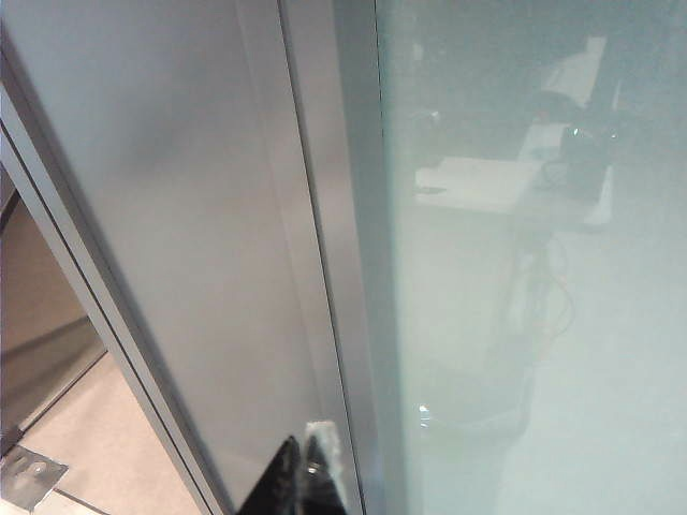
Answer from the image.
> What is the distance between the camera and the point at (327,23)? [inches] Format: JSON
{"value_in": 10.1}
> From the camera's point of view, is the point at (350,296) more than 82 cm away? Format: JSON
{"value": false}
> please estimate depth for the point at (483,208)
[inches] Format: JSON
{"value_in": 13.3}
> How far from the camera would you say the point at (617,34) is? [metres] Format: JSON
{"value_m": 0.256}
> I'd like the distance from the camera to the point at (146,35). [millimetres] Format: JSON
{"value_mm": 307}
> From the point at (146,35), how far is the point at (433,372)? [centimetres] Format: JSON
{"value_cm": 34.9}
